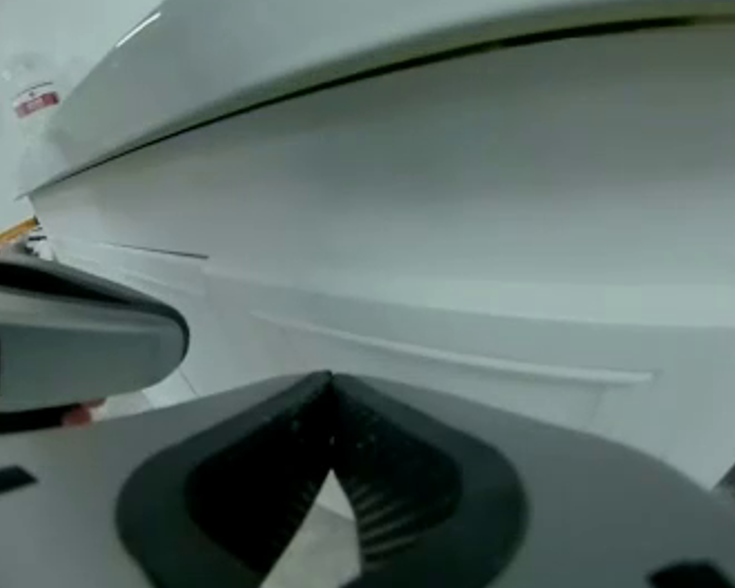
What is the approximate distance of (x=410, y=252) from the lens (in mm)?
136

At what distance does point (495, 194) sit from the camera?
105 mm

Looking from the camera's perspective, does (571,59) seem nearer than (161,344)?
Yes

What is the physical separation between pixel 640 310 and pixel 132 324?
173 millimetres

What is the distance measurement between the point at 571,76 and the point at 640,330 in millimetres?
92

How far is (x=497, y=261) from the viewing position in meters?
0.121

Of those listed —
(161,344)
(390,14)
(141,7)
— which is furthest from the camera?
(141,7)

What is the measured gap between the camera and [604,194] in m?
0.089

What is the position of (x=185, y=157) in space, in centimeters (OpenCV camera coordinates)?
(-10.6, -7.6, 16.7)

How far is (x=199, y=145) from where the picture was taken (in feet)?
0.513

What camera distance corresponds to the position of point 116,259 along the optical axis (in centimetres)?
32.9

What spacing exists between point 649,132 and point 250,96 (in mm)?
123

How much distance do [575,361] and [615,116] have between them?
0.093 meters

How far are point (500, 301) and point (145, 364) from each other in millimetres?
129

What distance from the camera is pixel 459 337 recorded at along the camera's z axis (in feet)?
0.482

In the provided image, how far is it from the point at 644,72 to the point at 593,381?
0.382 ft

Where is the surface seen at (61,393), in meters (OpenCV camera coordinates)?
(-0.091, 0.035, 0.081)

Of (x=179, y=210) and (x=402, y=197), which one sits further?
(x=179, y=210)

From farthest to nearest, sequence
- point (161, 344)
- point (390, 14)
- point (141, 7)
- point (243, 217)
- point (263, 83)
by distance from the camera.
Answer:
point (141, 7)
point (243, 217)
point (161, 344)
point (263, 83)
point (390, 14)

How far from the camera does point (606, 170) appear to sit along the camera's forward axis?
0.084 meters

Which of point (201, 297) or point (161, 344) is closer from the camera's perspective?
point (161, 344)

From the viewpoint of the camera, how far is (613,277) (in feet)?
0.341

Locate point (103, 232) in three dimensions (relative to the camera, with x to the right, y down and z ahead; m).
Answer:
(-0.296, -0.056, 0.311)
